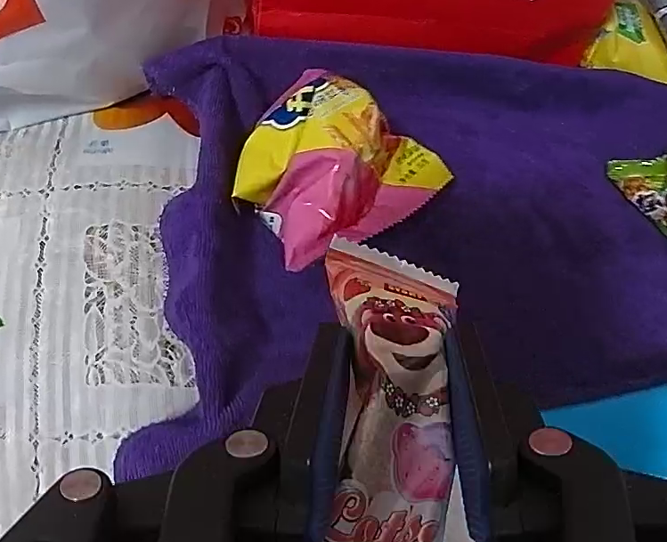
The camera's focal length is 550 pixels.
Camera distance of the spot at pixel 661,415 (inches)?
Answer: about 7 in
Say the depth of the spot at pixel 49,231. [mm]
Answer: about 243 mm
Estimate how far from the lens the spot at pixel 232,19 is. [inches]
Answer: about 13 in
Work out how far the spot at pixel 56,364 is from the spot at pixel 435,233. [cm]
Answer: about 19 cm
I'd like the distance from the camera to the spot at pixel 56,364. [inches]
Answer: about 8 in
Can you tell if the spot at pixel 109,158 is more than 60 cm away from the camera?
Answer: no
